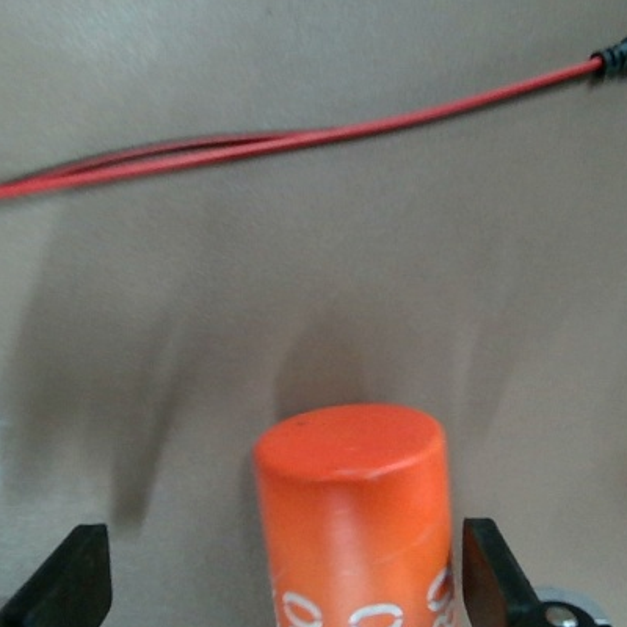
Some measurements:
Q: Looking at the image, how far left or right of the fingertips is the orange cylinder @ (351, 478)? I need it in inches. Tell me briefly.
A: Around 0.6in to the right.
